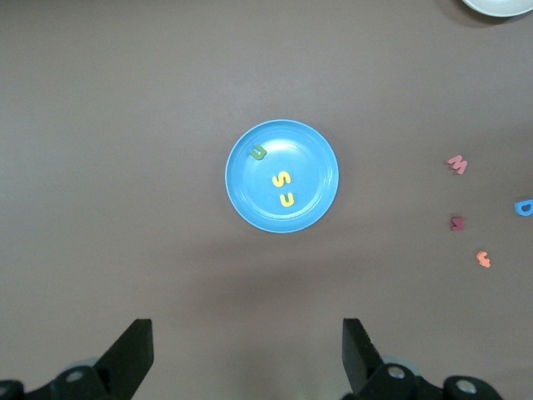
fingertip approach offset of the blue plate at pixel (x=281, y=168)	16.6 inches
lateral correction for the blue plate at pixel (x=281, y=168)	right
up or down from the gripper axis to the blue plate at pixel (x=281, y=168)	up
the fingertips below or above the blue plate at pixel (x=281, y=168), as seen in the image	below
